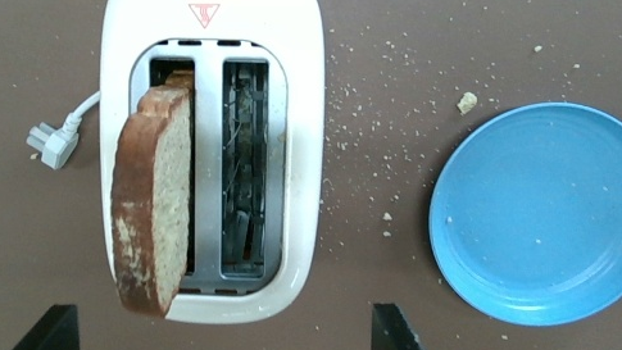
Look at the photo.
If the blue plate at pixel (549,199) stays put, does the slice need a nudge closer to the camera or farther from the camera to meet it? Farther.
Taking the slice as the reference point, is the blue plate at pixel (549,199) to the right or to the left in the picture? Right.
